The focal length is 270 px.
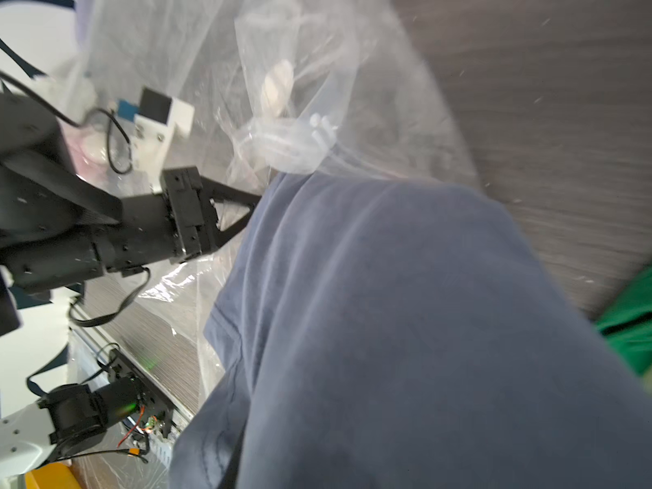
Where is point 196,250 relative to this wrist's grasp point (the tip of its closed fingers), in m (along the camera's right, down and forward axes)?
(-0.092, -0.046, 0.110)

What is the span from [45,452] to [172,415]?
167 millimetres

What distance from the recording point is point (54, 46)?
1.527 ft

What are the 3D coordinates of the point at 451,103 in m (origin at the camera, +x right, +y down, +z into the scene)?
(0.097, -0.104, 0.229)

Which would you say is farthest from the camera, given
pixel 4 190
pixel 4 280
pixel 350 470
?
pixel 4 280

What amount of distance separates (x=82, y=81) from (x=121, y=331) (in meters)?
0.475

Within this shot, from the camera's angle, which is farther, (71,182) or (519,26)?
(519,26)

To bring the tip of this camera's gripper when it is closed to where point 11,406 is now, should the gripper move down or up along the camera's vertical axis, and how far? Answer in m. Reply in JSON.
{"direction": "down", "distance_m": 0.278}

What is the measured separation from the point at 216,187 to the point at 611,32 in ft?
0.929

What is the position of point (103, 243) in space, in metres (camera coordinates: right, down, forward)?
(-0.156, 0.000, 0.175)

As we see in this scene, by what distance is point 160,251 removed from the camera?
20.1 centimetres

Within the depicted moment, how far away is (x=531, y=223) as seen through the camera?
0.214 metres

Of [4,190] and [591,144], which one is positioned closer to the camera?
[4,190]

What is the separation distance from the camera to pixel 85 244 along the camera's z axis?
0.167 metres

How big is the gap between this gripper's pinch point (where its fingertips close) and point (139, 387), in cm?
50.8

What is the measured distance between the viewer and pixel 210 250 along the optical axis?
21.2 cm

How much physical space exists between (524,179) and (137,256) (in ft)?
0.946

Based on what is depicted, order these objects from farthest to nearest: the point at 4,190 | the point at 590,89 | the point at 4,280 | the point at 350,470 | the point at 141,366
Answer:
1. the point at 141,366
2. the point at 590,89
3. the point at 4,280
4. the point at 4,190
5. the point at 350,470

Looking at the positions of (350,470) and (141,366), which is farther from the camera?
(141,366)

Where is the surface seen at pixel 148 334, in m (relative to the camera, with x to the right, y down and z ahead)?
(-0.329, 0.155, 0.470)

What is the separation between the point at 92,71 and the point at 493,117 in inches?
26.81

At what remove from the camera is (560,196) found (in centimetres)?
20.6

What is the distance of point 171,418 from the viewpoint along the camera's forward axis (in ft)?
1.451

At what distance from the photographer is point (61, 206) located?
0.143 meters

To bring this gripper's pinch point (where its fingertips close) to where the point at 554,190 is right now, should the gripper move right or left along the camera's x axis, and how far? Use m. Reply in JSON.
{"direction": "right", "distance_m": 0.165}

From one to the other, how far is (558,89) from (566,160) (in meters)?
0.044

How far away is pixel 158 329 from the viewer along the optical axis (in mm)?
454
